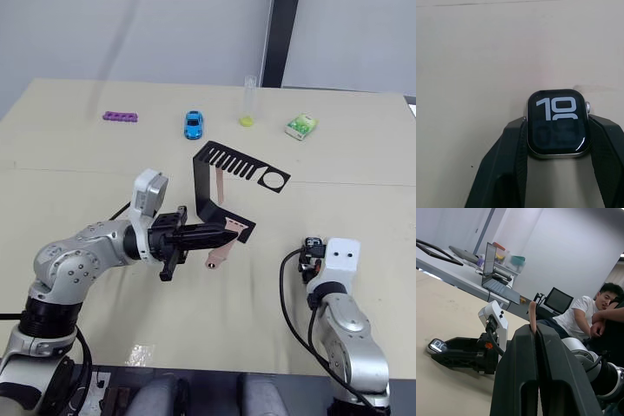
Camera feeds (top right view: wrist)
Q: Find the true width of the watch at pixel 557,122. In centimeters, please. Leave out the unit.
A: 3.3
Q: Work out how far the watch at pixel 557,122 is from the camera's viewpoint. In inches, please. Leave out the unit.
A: 3.7
